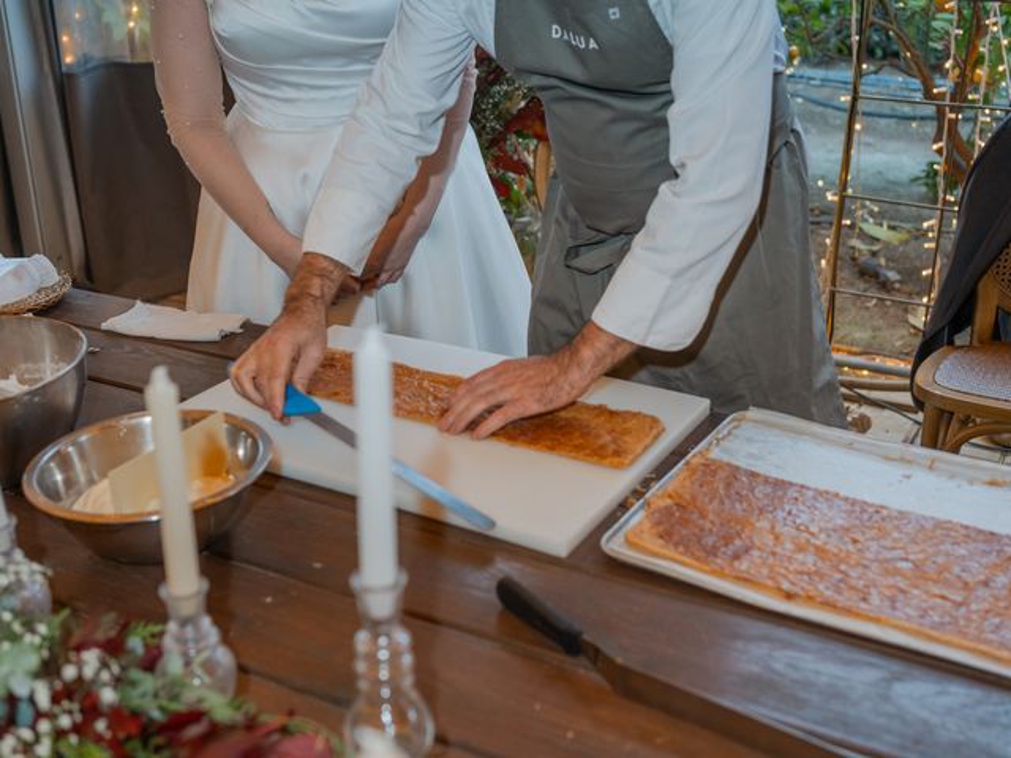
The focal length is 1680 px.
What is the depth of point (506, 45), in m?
2.350
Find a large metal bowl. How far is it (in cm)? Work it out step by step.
Pixel: (117, 449)
Opposite edges: (26, 493), (263, 471)
Span in the image = sqrt((263 - 26)**2 + (493 - 471)**2) = 238 px
Real span ~ 27.4 cm
Depth = focal length * real span / span in the image = 1680 * 27.4 / 238 = 193.4 cm
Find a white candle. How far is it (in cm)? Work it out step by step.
Pixel: (376, 463)
Opposite edges: (373, 327), (379, 586)
Span in the image = sqrt((379 - 373)**2 + (586 - 327)**2) = 259 px
Real span ~ 20.8 cm
Depth = focal length * real span / span in the image = 1680 * 20.8 / 259 = 134.9 cm
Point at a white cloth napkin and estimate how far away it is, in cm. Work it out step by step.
Pixel: (174, 324)
Opposite edges: (105, 321), (240, 326)
Span in the image = sqrt((240 - 105)**2 + (326 - 321)**2) = 135 px
Real span ~ 20.9 cm
Depth = focal length * real span / span in the image = 1680 * 20.9 / 135 = 260.1 cm
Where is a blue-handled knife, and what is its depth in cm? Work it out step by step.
Pixel: (398, 466)
Opposite edges: (285, 395), (493, 528)
Span in the image = sqrt((493 - 285)**2 + (528 - 395)**2) = 247 px
Real span ~ 28.8 cm
Depth = focal length * real span / span in the image = 1680 * 28.8 / 247 = 195.9 cm
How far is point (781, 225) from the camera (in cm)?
252.2
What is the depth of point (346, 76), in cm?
298.4
